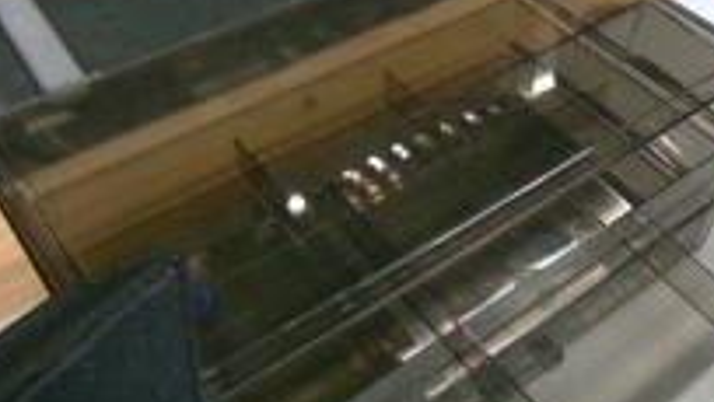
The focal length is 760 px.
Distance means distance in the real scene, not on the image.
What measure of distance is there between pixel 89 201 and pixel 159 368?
0.739 feet

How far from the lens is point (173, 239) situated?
0.318 metres

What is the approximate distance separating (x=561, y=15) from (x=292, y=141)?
128mm

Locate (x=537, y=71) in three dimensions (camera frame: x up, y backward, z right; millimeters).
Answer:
(62, -356, 86)

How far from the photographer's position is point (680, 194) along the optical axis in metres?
0.252

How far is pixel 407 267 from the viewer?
0.668 ft

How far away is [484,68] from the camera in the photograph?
359mm

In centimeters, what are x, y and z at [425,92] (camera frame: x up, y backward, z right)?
(4.9, -35.0, 3.2)

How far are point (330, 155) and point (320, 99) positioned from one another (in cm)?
2.4

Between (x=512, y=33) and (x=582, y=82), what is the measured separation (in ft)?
0.149

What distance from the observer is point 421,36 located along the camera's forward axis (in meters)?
0.329

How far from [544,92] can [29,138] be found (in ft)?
0.689

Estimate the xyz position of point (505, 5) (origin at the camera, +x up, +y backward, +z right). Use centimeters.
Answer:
(8.8, -34.3, 6.8)

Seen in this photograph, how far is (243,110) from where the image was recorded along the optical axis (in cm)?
30.7

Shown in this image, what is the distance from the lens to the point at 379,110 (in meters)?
0.345

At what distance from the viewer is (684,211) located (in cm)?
28.4

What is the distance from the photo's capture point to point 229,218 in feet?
1.039

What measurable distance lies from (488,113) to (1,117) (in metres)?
0.187
